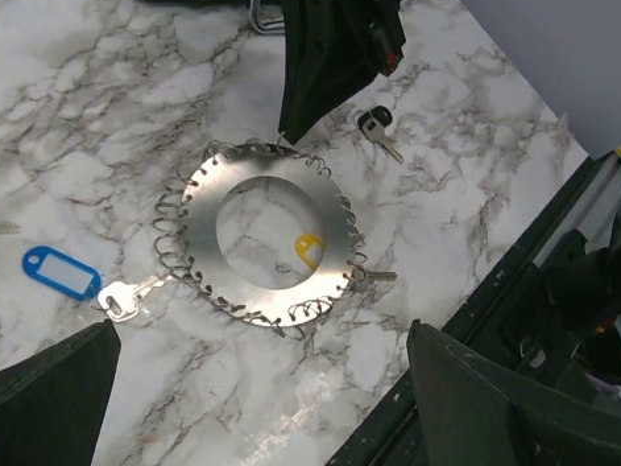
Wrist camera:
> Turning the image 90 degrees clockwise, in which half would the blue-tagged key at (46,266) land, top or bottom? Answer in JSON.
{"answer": "top"}
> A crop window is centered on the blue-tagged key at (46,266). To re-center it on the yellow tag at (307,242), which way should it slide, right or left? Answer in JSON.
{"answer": "right"}
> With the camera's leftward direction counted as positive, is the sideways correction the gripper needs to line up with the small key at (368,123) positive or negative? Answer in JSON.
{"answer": "negative"}
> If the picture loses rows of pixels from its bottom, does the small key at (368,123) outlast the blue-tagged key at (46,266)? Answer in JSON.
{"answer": "yes"}
